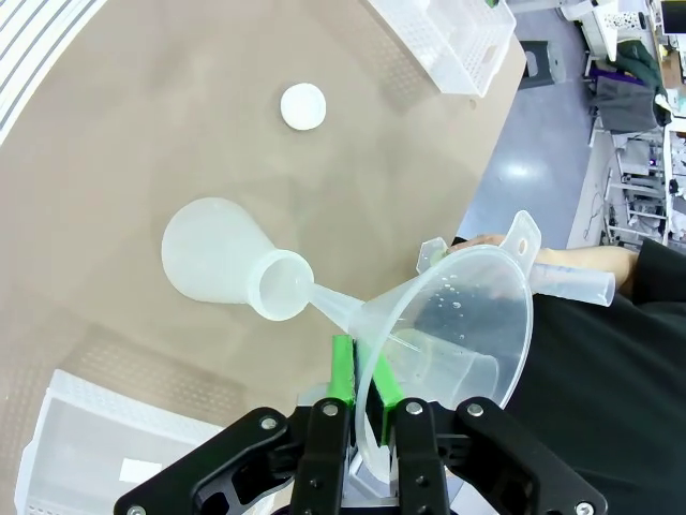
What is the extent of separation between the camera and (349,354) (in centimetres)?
13.4

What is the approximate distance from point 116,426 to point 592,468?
0.536m

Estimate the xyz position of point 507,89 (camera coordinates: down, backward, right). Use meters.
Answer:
(-0.339, -0.664, 0.315)

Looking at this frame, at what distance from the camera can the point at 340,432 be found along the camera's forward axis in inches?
3.54

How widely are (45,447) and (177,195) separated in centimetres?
31.3

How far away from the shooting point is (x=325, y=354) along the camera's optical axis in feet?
1.651

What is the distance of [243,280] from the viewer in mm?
250

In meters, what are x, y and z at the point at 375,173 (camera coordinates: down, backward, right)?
(-0.118, -0.502, 0.038)

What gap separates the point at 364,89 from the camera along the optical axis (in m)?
0.465

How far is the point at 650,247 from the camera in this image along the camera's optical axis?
49.3cm

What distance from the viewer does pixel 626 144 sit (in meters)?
3.714

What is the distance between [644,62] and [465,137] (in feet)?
9.823

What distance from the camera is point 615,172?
386.0cm

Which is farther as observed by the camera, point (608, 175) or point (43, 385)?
point (608, 175)

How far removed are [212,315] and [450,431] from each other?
348 millimetres

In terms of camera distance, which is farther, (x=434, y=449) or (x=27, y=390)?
(x=27, y=390)

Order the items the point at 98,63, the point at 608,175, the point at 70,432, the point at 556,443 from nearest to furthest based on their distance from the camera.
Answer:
1. the point at 98,63
2. the point at 70,432
3. the point at 556,443
4. the point at 608,175
